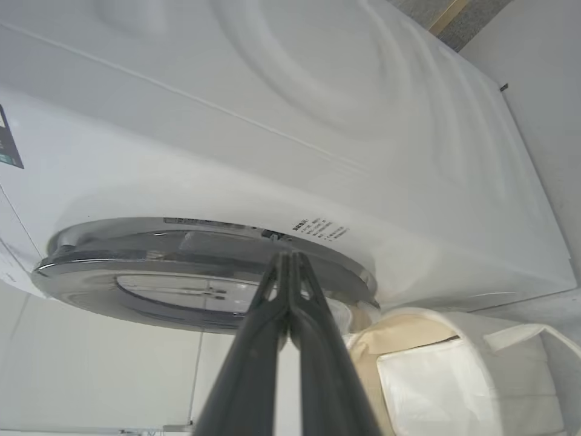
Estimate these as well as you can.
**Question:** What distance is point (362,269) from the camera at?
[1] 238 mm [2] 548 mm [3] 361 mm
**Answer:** 3

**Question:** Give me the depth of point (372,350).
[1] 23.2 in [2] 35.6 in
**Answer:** 1

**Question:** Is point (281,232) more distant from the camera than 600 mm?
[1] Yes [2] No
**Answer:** 2

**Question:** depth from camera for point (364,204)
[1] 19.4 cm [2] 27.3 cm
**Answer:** 2

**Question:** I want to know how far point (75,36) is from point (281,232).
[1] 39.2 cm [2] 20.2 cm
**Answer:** 2

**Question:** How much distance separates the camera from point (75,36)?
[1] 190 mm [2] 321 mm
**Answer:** 1

